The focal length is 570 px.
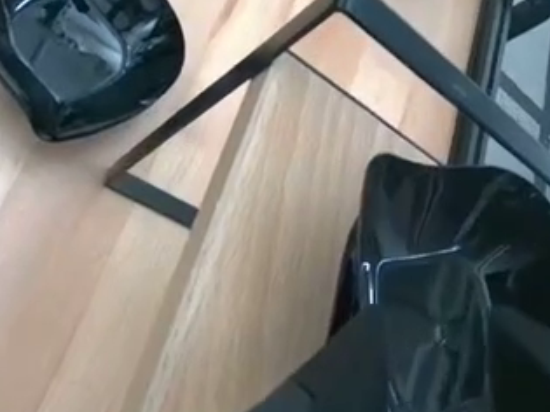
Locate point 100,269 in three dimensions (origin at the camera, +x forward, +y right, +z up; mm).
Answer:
(279, -79, -30)

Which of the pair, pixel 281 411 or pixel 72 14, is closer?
pixel 281 411

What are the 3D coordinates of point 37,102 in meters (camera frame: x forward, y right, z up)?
(0.255, -0.095, 0.042)

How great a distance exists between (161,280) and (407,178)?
178mm

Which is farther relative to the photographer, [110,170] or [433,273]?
[110,170]

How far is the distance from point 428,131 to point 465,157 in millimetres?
34

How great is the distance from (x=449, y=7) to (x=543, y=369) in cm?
45.7

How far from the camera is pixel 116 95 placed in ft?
0.897

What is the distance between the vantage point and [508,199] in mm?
155

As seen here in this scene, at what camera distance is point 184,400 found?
0.443ft

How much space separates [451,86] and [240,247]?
7.1 cm

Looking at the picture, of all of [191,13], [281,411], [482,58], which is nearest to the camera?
[281,411]

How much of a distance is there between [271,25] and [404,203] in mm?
245

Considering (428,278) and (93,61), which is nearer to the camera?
(428,278)

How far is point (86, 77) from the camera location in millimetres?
268

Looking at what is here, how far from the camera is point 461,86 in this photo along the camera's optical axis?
0.152 meters

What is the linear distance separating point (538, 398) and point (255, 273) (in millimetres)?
90

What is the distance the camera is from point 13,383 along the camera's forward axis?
0.826 feet

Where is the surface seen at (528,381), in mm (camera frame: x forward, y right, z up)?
(75, 36, -25)

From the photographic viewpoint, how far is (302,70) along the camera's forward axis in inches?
6.73

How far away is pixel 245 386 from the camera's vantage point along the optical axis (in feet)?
0.469

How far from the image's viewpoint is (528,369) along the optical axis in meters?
0.075

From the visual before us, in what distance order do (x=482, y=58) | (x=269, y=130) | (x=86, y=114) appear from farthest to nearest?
(x=482, y=58), (x=86, y=114), (x=269, y=130)
